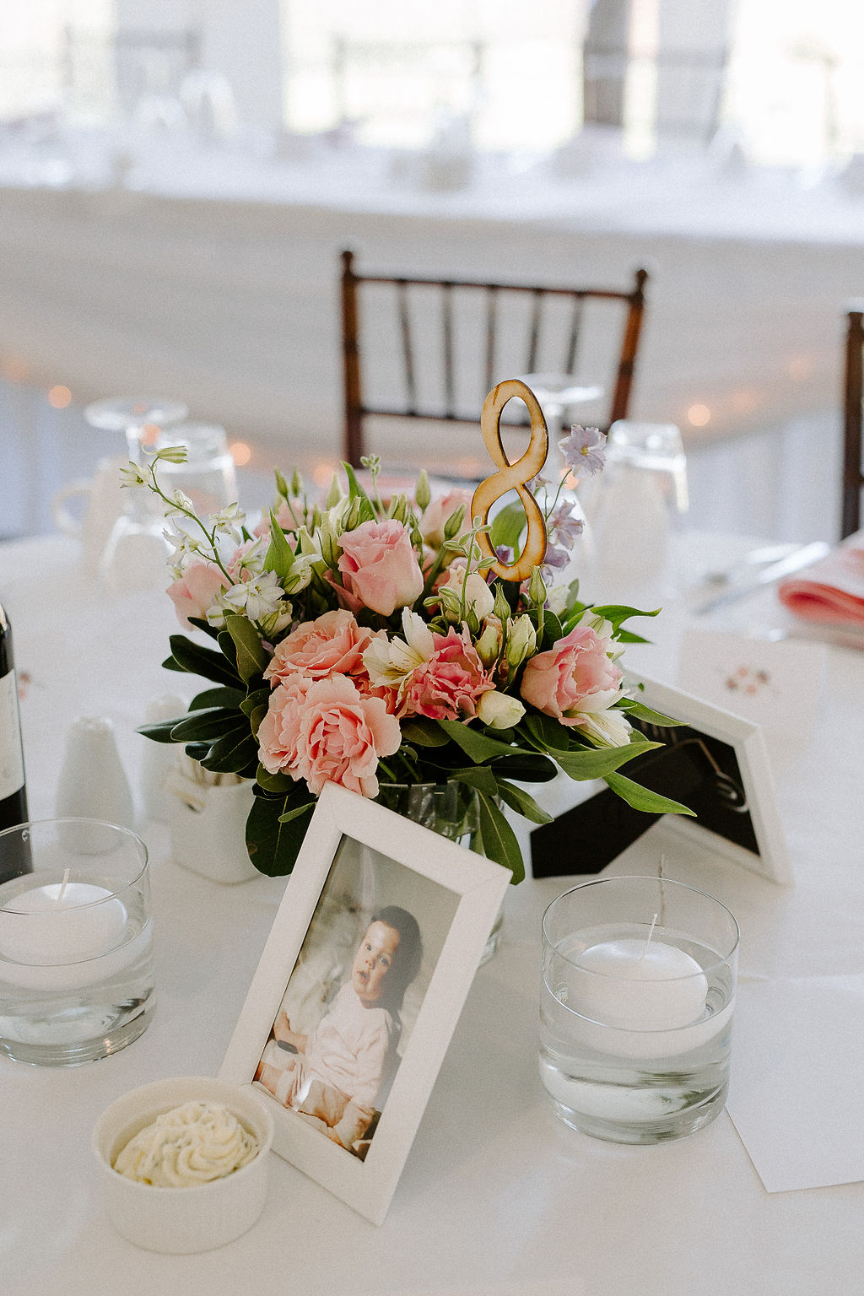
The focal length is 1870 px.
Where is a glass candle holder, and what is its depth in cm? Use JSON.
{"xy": [636, 1007], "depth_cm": 89.9}
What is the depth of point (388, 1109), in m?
0.875
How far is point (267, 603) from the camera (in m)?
0.969
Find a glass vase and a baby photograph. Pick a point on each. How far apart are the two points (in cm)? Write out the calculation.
Glass vase: at (445, 823), depth ≈ 98.7 cm
Baby photograph: at (355, 994), depth ≈ 90.4 cm
Difference in the image plane ≈ 8.7 cm
Depth difference = 98.7 - 90.4 = 8.3 cm
Straight-line distance = √(difference in the image plane² + depth difference²) = √(8.7² + 8.3²) = 12.0 cm
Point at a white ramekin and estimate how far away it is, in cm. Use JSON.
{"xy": [191, 1203], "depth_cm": 84.0}
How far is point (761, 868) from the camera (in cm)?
115.9
